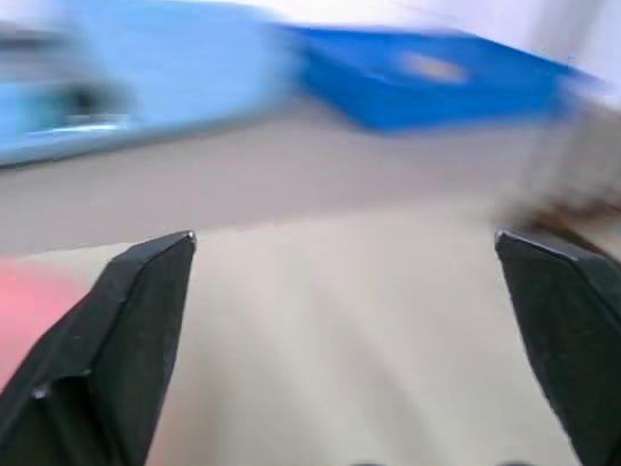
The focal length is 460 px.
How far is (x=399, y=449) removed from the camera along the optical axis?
180mm

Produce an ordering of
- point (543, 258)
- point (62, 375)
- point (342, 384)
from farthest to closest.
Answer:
1. point (342, 384)
2. point (543, 258)
3. point (62, 375)

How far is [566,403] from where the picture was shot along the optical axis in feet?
0.253

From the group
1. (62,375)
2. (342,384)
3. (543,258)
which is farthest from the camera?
(342,384)

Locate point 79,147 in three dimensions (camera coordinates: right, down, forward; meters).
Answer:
(-0.171, -0.063, 0.335)

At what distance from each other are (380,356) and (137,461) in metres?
0.162

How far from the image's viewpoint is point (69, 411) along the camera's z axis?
60 millimetres

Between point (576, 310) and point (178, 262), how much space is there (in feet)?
0.241

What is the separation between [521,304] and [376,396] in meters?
0.122

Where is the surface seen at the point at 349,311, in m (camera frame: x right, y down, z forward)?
(0.021, 0.042, 0.244)

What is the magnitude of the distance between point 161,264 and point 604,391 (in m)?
0.075

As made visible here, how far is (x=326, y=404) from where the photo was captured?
0.636 feet

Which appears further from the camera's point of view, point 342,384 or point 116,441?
point 342,384

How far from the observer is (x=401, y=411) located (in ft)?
0.637

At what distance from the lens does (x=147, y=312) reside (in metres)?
0.074

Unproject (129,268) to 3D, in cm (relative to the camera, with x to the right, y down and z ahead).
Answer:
(-3.0, 0.6, 7.5)

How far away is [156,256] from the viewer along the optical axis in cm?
8.2

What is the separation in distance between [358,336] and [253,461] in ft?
0.277

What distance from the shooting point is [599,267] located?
0.247ft

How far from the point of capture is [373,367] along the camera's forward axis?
213 mm

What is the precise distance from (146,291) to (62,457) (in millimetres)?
26

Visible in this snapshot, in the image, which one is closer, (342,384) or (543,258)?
(543,258)
